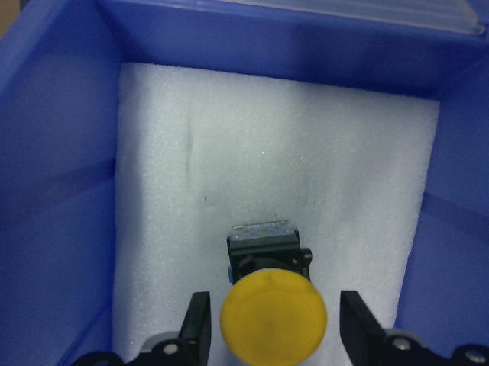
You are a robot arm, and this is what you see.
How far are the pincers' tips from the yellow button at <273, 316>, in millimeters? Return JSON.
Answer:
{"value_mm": 41}
